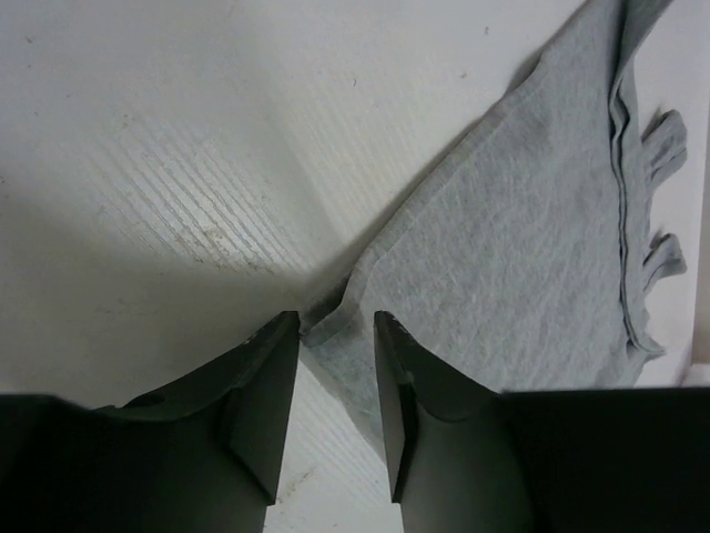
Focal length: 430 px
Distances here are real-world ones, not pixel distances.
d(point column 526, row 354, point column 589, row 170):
132 mm
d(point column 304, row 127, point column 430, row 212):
72 mm
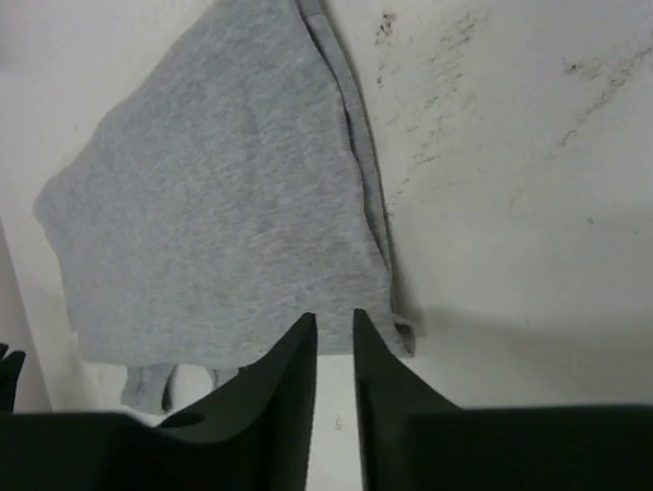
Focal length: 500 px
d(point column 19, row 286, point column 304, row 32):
683 mm
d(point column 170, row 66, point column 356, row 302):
172 mm
